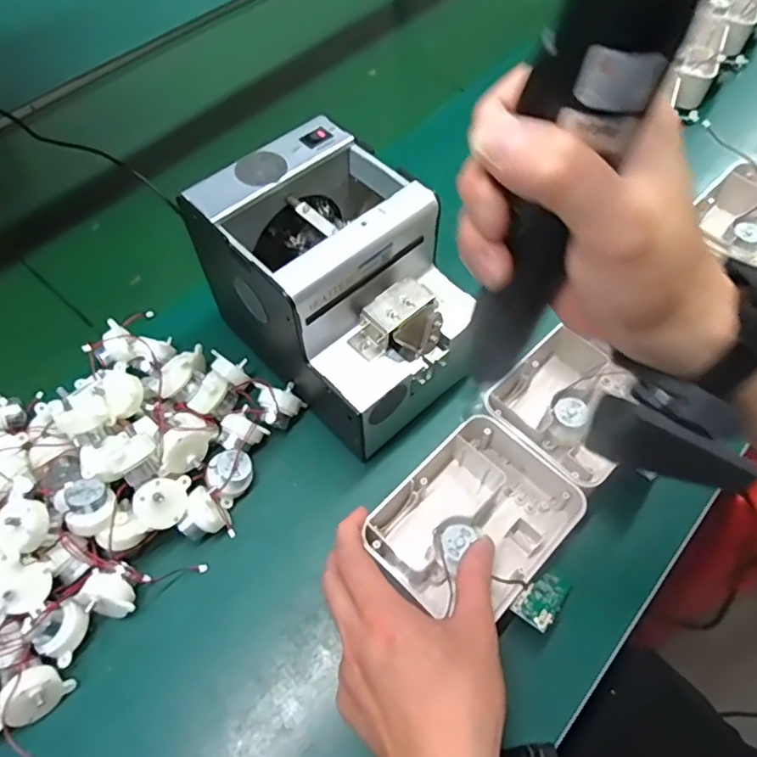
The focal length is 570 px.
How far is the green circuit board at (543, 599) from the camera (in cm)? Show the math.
Opposite edges: (560, 577), (525, 623)
Physical size: about 3.6 cm
Size in the image = sqrt((560 - 525)^2 + (623 - 577)^2) = 58 px
Distance = focal length * physical size / size in the image = 570 * 3.6 / 58 = 35.4 cm
